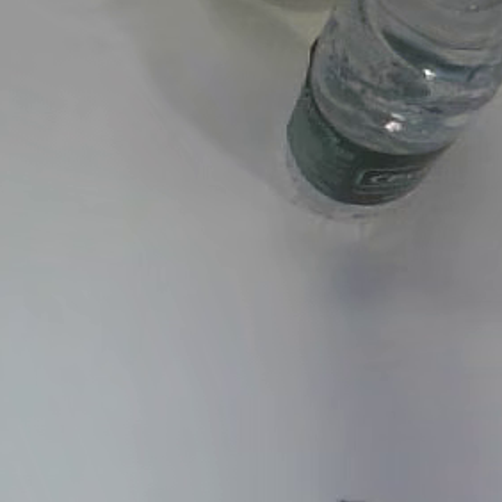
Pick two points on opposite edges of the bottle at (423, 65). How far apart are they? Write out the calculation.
Physical size ~ 5.8 cm
Endpoints: (330, 12), (487, 102)
Size in pixels = sqrt((487 - 330)**2 + (102 - 12)**2) = 181 px
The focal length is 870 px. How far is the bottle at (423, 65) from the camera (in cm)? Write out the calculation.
Distance = focal length * physical size / size in pixels = 870 * 5.8 / 181 = 27.9 cm
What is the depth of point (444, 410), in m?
0.365
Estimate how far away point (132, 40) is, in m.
0.403
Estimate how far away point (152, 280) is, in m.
0.382
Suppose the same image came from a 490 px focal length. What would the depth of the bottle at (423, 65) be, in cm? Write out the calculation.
Distance = focal length * physical size / size in pixels = 490 * 5.8 / 181 = 15.7 cm
